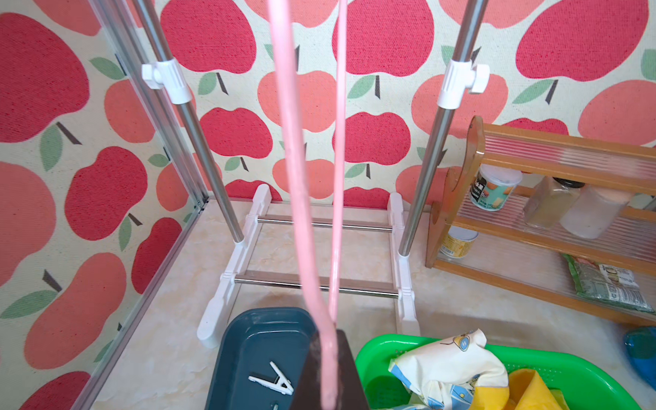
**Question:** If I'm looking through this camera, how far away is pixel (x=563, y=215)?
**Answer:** About 0.421 metres

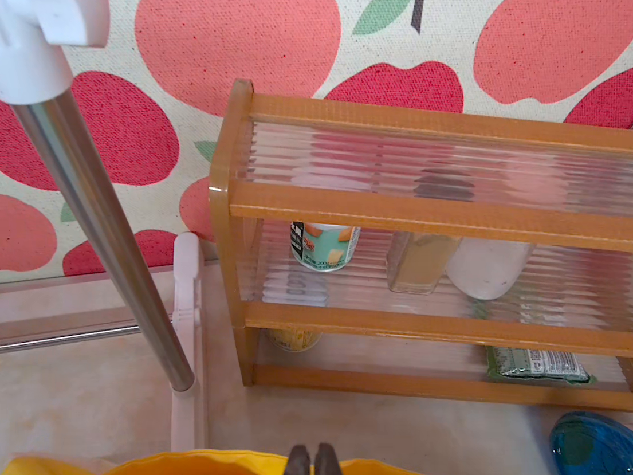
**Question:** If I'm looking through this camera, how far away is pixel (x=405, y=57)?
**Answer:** About 0.399 metres

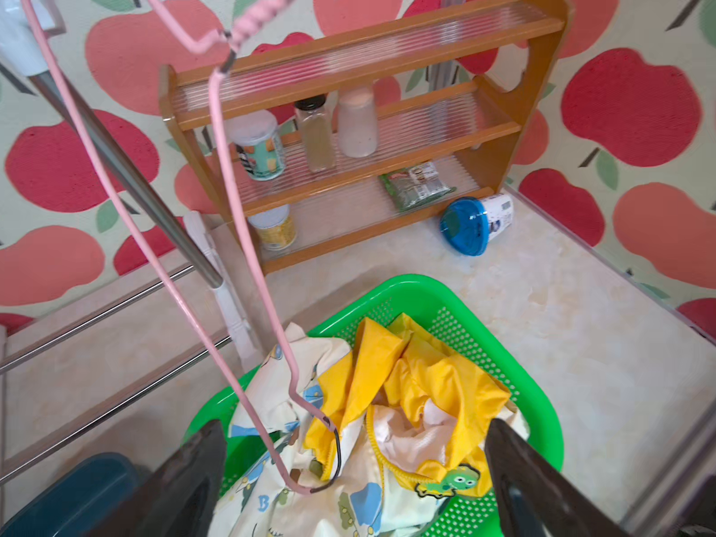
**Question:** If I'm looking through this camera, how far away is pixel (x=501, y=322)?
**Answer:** About 0.481 metres

